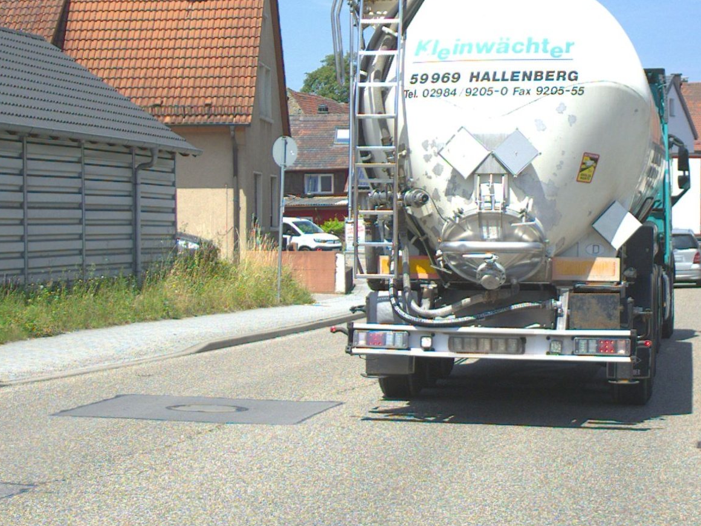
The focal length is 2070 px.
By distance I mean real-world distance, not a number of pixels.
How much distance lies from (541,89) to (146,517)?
20.5ft

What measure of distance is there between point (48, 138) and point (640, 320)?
642 inches

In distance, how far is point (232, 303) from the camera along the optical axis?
36422 mm

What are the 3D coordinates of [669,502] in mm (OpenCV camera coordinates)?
(1962, 1463, 12762)

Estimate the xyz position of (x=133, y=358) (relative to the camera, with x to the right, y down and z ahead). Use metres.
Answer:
(-2.58, 1.12, 24.51)

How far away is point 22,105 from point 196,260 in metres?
7.26

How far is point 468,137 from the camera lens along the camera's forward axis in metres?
16.4

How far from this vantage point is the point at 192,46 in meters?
50.5

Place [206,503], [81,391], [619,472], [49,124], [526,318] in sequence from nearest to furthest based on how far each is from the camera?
[206,503] < [619,472] < [526,318] < [81,391] < [49,124]

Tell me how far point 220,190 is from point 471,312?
107 feet

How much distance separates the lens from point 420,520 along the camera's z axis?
38.3 feet

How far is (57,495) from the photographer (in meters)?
12.3

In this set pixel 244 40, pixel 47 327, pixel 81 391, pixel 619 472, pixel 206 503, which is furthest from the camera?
pixel 244 40

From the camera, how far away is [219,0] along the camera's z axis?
169 ft

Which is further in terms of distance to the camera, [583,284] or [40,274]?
[40,274]

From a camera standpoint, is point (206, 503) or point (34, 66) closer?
point (206, 503)

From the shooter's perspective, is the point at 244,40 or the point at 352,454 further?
the point at 244,40

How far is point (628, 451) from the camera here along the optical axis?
15.6m

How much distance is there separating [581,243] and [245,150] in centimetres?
3255

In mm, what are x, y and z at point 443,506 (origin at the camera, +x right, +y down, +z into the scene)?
(552, 1432, 12264)

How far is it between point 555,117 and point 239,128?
106ft

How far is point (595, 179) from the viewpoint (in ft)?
54.4

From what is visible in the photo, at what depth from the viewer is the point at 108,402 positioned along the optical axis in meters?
18.5
